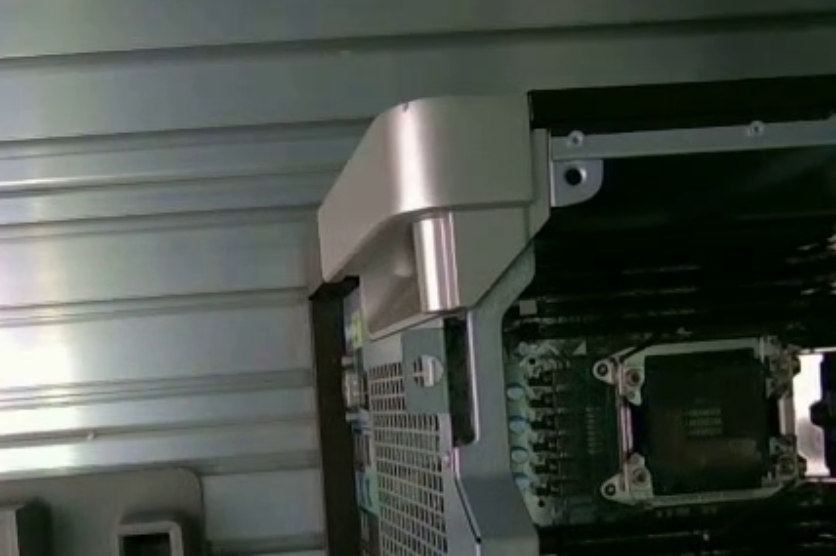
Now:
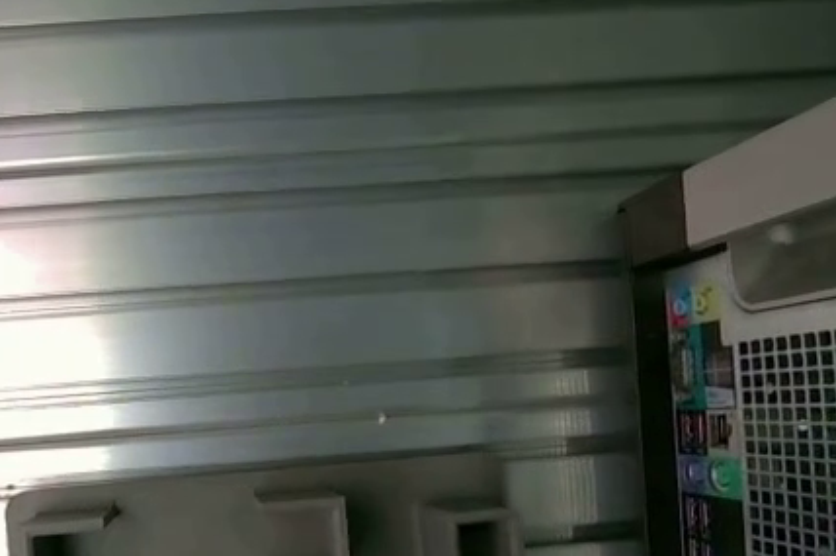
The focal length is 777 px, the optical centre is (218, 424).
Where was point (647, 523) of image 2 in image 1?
[327, 535]
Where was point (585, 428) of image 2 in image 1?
[291, 444]
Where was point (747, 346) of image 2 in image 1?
[372, 372]
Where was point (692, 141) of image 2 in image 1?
hidden
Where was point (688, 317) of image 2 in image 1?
[352, 342]
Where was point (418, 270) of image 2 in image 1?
[126, 299]
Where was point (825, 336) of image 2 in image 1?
[400, 366]
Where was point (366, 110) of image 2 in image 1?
[77, 151]
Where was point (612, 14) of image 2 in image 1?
[308, 63]
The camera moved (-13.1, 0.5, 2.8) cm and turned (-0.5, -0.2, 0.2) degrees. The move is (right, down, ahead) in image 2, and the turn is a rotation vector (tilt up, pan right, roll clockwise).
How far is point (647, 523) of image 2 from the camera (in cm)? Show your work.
Same point in image 1: (327, 535)
Lens distortion: small
Without the rotation = (327, 535) rotated by (0.5, 0.2, -0.2) degrees = (330, 528)
Shift in x = 330 - 647 = -317 px
Pixels from centre = 330 - 218 = 112 px
Depth = (focal length * move right - pixels from centre * move ahead) / shift = (777 * (-13.1) - 112 * 2.8) / (-317) = (-10178.7 - 313.6) / (-317) = -10492.3 / (-317) = 33.1 cm
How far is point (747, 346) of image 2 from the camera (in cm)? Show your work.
Same point in image 1: (372, 372)
Lens distortion: small
Without the rotation = (372, 372) rotated by (0.5, 0.2, -0.2) degrees = (375, 365)
Shift in x = 375 - 747 = -372 px
Pixels from centre = 375 - 218 = 157 px
Depth = (focal length * move right - pixels from centre * move ahead) / shift = (777 * (-13.1) - 157 * 2.8) / (-372) = (-10178.7 - 439.6) / (-372) = -10618.3 / (-372) = 28.5 cm
